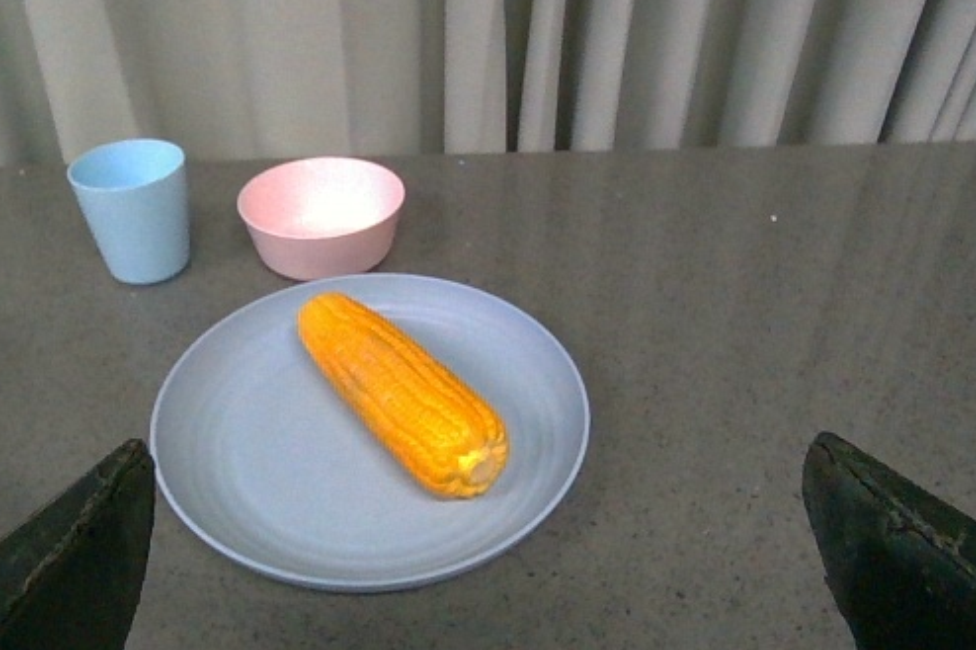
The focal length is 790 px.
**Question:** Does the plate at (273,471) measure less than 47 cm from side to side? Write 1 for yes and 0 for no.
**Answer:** 1

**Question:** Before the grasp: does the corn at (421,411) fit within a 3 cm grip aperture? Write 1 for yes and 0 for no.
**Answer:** 0

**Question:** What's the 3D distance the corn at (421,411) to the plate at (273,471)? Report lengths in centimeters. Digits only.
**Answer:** 9

